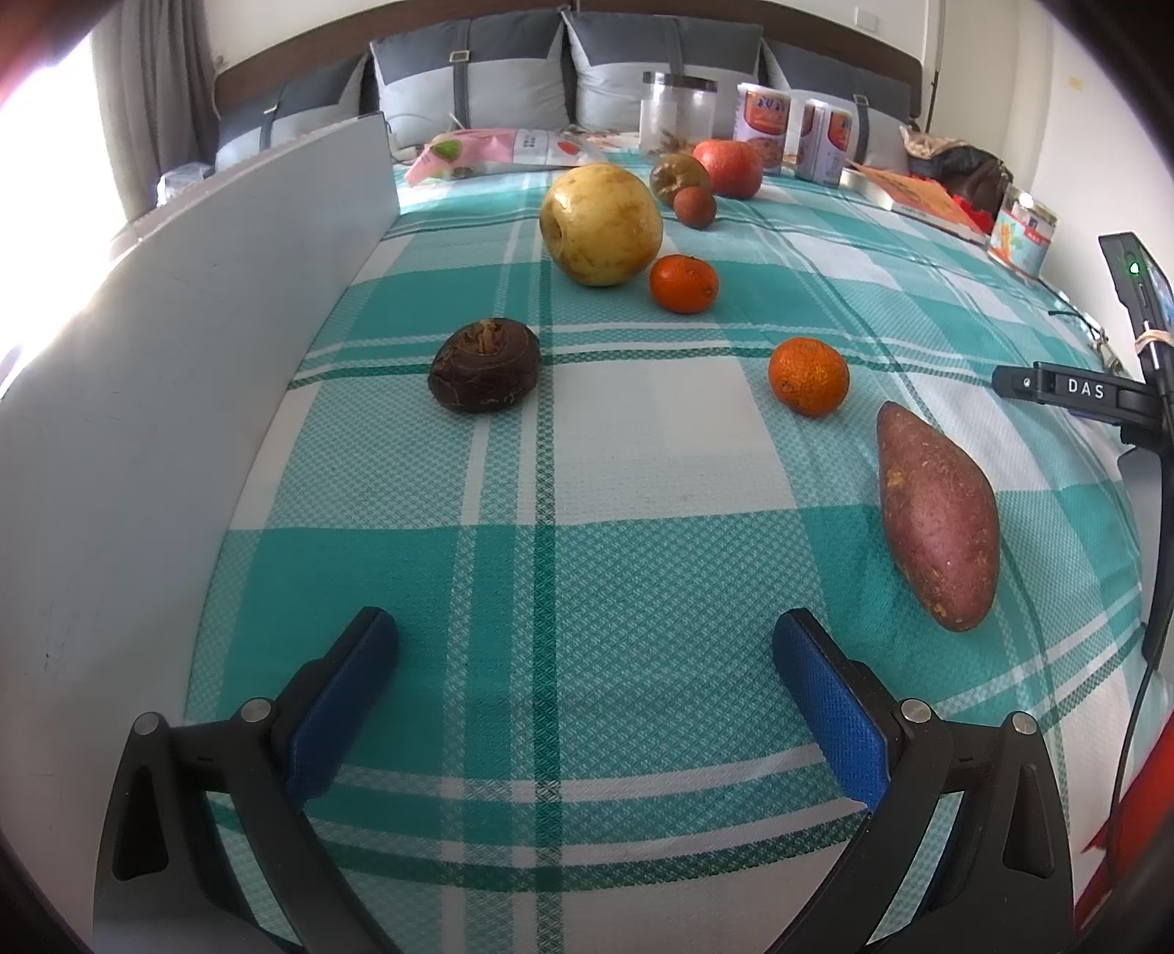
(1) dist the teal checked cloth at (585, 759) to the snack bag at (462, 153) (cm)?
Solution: Around 50.2 centimeters.
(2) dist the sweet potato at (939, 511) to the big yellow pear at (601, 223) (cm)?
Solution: Around 17.5 centimeters.
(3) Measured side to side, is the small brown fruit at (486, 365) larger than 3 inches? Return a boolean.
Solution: false
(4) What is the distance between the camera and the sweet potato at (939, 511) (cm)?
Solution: Approximately 9.4 centimeters.
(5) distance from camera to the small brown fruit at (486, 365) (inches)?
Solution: It's 5.9 inches away.
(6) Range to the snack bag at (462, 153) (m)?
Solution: Depth: 0.362 meters.
